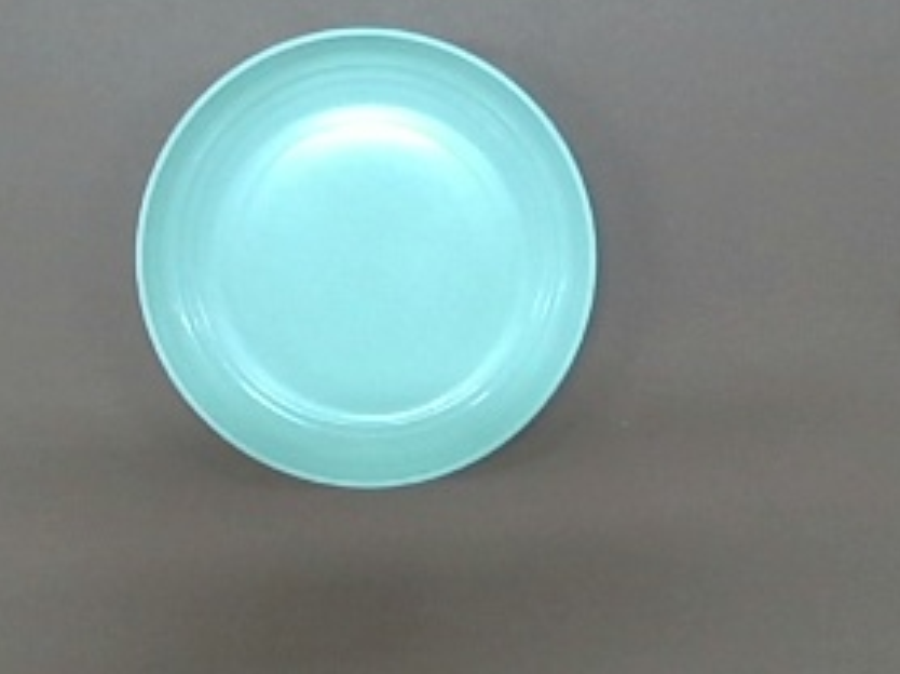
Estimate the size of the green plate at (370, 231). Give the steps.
Real span ≈ 19.6 cm
Edge pixels: (365, 30), (365, 487)
Apparent span = 487 - 30 = 457 px
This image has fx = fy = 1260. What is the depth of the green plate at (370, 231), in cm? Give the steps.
Depth = focal length × real span / apparent span = 1260 × 19.6 / 457 = 54.0 cm
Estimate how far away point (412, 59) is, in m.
0.53
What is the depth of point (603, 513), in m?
0.58
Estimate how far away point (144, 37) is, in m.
0.55
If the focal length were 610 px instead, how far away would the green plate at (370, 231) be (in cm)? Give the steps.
Depth = focal length × real span / apparent span = 610 × 19.6 / 457 = 26.2 cm
